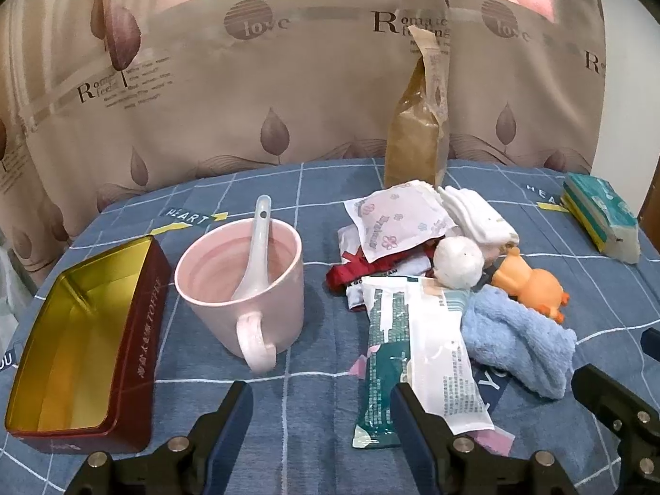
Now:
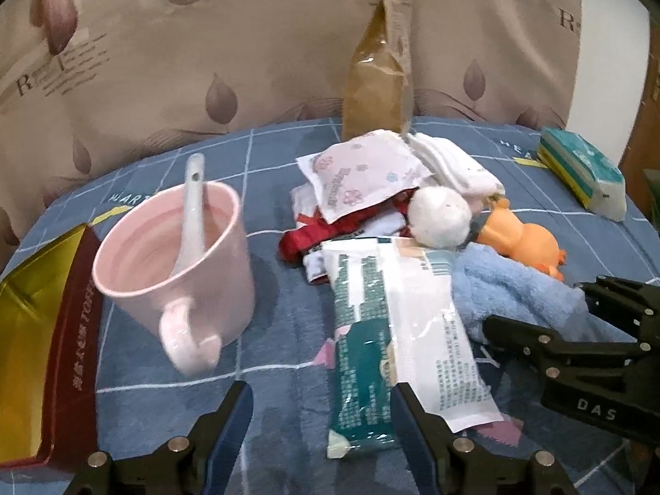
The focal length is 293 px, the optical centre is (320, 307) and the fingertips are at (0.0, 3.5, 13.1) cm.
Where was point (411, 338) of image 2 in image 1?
[426, 358]
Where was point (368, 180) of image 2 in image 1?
[403, 228]
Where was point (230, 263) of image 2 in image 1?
[291, 288]
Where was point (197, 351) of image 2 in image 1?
[267, 354]
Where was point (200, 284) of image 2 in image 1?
[268, 303]
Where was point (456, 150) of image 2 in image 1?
[480, 202]
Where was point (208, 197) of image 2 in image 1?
[273, 233]
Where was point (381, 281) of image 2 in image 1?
[406, 313]
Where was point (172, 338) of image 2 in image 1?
[248, 342]
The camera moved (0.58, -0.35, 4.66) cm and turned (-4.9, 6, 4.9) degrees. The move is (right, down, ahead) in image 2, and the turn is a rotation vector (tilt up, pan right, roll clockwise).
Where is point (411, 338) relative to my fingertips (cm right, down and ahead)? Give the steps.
Same point in image 1: (426, 358)
Lens distortion: too large to triangulate
Depth ≈ 14.1 cm
Right of the camera ≈ 4.6 cm
Down from the camera ≈ 1.5 cm
Offset = (right, down, depth) − fingertips = (4.6, 1.5, 14.1) − (0.0, 3.5, 13.1) = (4.6, -2.0, 1.0) cm
If I closed now, would that point be between the fingertips? maybe
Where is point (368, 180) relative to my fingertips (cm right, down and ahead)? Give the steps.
Same point in image 1: (403, 228)
Lens distortion: too large to triangulate
Depth ≈ 19.4 cm
Right of the camera ≈ 3.5 cm
Down from the camera ≈ -9.1 cm
Offset = (right, down, depth) − fingertips = (3.5, -9.1, 19.4) − (0.0, 3.5, 13.1) = (3.5, -12.6, 6.3) cm
If I closed now, would that point be between the fingertips? no
